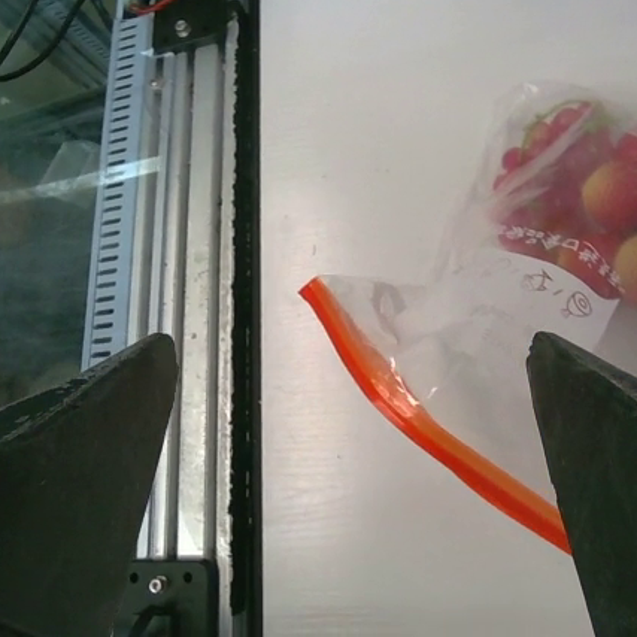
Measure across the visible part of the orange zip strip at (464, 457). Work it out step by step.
Real size ≈ 15.2 cm
Edge pixels: (310, 307), (555, 545)
Apparent size = √((555 - 310)² + (545 - 307)²) = 342 px
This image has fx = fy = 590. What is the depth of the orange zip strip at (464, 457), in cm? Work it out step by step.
Depth = focal length × real size / apparent size = 590 × 15.2 / 342 = 26.2 cm
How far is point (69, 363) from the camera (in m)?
0.45
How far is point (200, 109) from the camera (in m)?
0.49
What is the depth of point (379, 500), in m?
0.36
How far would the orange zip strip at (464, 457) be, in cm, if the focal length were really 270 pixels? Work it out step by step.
Depth = focal length × real size / apparent size = 270 × 15.2 / 342 = 12.0 cm
